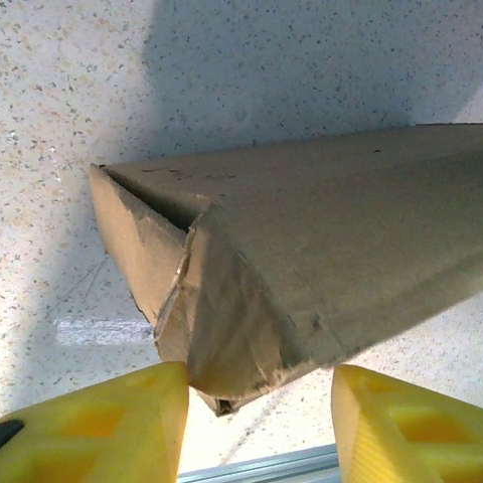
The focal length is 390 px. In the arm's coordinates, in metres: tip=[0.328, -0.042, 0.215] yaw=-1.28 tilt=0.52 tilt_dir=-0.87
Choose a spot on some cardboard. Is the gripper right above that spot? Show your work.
Cardboard: at (282, 301)
Going straight down, the gripper lands at: (122, 219)
Offset right in the picture ≈ 0.000 m
Offset up in the picture ≈ 0.026 m (measured parallel to the ground, though from here the point appears below the landing spot)
Picture right, in the arm's axes = (cos(yaw), sin(yaw)) = (cos(-1.28), sin(-1.28)) = (0.287, -0.958)
Picture up, in the arm's axes = (-sin(yaw), cos(yaw)) = (0.958, 0.287)
Move = offset right × picture right + offset up × picture up = 0.000 × (0.287, -0.958) + 0.026 × (0.958, 0.287) = (0.025, 0.007) m
Goal = tip + move = (0.328, -0.042) + (0.025, 0.007) = (0.353, -0.035) m
Distance to move = √(0.025² + 0.007²) = 0.026 m
Lined up (within 0.02 m)? 0.026 ≥ 0.02, so no
